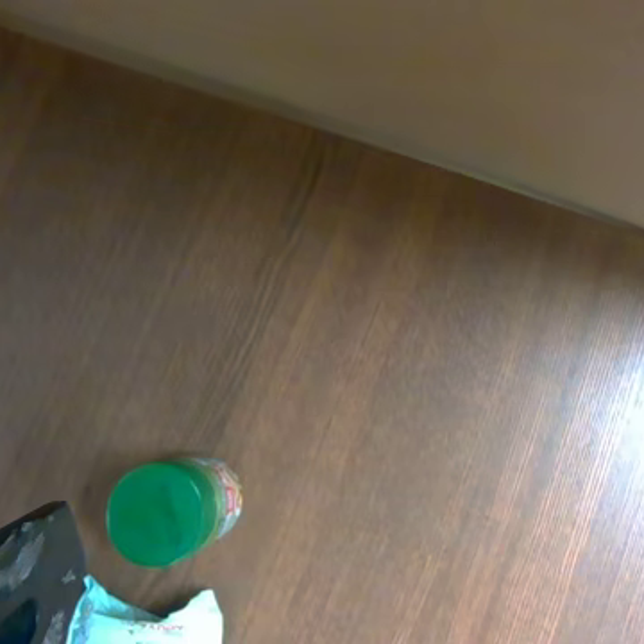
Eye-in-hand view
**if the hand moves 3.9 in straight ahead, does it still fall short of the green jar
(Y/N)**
Y

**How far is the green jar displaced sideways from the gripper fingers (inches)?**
5.3 in left

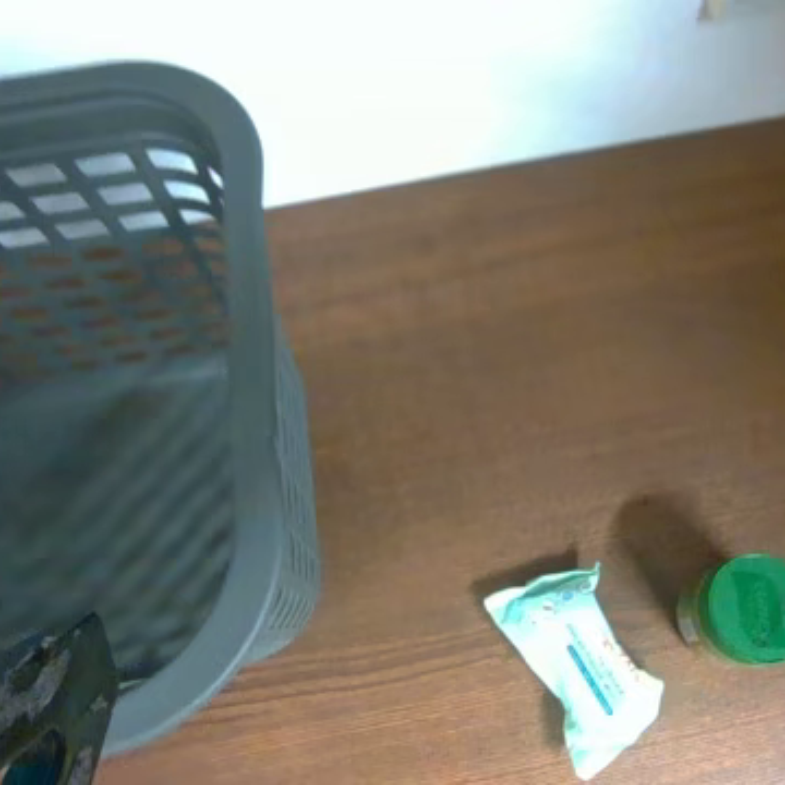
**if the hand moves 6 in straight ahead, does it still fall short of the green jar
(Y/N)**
Y

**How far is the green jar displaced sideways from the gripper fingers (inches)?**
6.2 in right

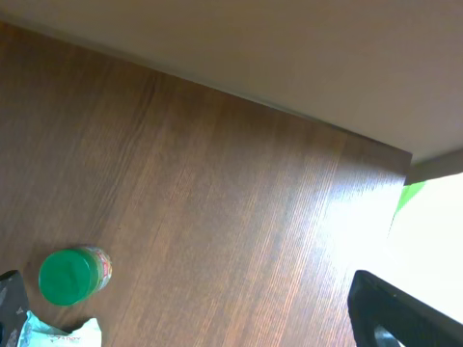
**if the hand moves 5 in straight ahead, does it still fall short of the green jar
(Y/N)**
Y

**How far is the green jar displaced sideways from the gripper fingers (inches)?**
5.4 in left

